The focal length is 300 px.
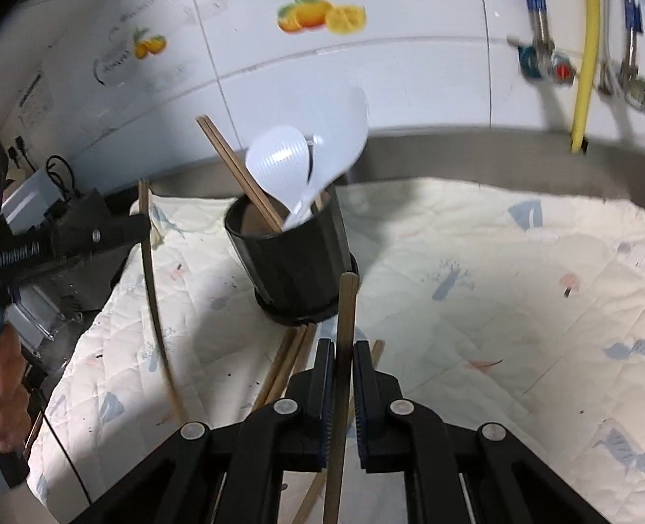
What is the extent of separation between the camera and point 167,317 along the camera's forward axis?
340 mm

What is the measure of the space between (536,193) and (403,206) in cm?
17.7

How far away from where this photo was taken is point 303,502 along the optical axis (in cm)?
16.5

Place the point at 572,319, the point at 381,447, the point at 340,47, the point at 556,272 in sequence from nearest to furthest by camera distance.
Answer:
the point at 381,447, the point at 572,319, the point at 556,272, the point at 340,47

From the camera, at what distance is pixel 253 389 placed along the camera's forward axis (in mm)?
247

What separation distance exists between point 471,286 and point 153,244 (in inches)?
19.39

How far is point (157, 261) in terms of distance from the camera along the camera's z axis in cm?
44.0

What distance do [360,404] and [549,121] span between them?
0.389m

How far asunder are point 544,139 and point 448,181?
0.456 feet

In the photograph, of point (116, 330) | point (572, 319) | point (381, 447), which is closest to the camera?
point (381, 447)

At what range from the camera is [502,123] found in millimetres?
286

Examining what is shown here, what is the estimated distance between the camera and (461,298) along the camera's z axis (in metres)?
0.264

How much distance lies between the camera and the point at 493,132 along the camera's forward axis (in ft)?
0.913

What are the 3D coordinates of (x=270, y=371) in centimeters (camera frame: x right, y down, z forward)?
(-4.8, 9.8, 25.4)

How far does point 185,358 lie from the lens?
28.8cm

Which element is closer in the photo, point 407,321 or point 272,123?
point 407,321

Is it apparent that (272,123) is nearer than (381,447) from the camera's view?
No

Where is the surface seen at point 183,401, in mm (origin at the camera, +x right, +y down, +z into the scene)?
(-138, 136, 248)

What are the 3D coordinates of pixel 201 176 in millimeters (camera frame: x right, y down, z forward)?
(-179, -126, 403)

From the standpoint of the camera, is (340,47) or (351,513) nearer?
(351,513)

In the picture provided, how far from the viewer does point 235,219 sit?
0.271 meters

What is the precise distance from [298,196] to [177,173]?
0.243 metres

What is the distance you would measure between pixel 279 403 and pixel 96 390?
35.7 centimetres
